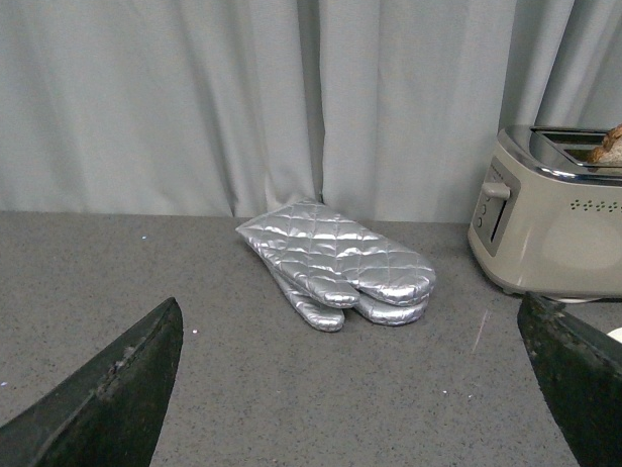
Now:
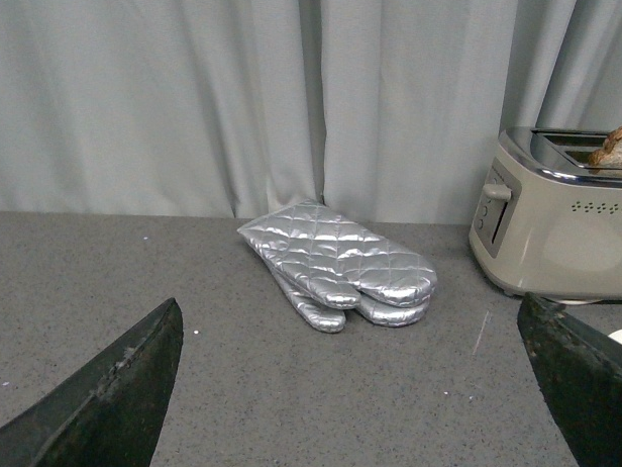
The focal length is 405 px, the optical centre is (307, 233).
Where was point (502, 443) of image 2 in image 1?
[501, 441]
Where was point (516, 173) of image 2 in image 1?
[515, 171]
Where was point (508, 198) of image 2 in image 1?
[507, 197]
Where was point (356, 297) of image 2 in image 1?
[355, 296]
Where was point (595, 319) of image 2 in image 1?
[594, 318]
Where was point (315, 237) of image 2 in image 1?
[314, 235]
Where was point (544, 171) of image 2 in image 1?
[543, 169]
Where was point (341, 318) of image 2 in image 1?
[340, 317]
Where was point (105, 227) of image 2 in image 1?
[103, 227]
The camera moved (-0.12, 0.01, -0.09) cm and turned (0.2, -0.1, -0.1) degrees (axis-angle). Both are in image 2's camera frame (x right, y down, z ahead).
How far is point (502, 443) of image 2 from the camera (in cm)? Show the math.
Match in image 1: (501, 441)
Lens distortion: small
Corrected for the turn = (501, 441) rotated by (-0.2, 0.1, 0.1) degrees = (502, 443)
Disparity in x = 502 - 502 = 0 px, too small to triangulate
Depth ≈ 36.6 cm
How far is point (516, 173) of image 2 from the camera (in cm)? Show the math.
Match in image 1: (515, 171)
Lens distortion: small
Corrected for the turn = (515, 171) rotated by (-0.2, 0.1, 0.1) degrees = (516, 173)
Disparity in x = 516 - 516 = 0 px, too small to triangulate
Depth ≈ 47.4 cm
